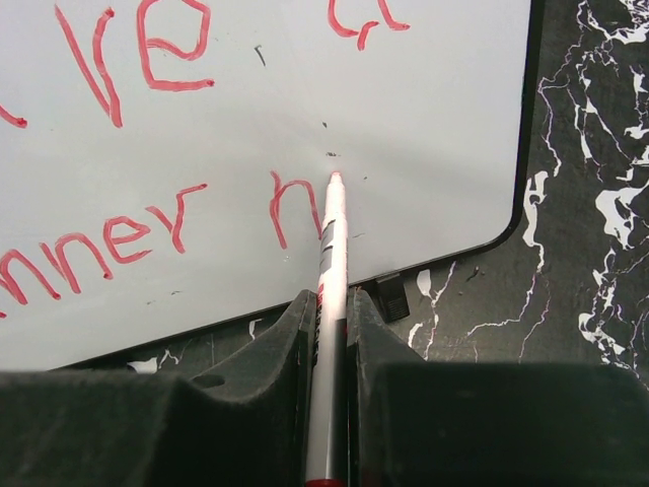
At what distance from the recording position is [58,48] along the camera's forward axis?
0.137 m

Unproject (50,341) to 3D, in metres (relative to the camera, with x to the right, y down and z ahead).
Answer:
(-0.129, 0.046, 0.216)

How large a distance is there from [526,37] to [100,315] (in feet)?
0.694

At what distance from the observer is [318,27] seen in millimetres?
140

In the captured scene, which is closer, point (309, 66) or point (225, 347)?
point (309, 66)

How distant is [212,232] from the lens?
186mm

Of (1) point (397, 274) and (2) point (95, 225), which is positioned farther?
(1) point (397, 274)

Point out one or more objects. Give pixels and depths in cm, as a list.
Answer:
- whiteboard [412,112]: 16.0 cm
- white marker [331,254]: 15.5 cm
- lettering [118,238]: 18.4 cm

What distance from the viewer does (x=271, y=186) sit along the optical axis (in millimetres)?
175

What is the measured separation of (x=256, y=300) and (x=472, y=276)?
0.128 m

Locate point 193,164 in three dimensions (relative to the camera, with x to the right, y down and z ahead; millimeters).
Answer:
(-48, -29, 166)

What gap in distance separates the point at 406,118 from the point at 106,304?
155 millimetres

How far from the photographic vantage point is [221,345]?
25.5 cm

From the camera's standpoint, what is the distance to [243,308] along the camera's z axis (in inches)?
8.56

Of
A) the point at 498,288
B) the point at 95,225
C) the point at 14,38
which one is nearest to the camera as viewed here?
the point at 14,38

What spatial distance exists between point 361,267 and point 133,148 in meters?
0.109

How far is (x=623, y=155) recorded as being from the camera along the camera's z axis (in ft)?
0.895

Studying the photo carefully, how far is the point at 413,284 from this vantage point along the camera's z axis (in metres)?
0.257
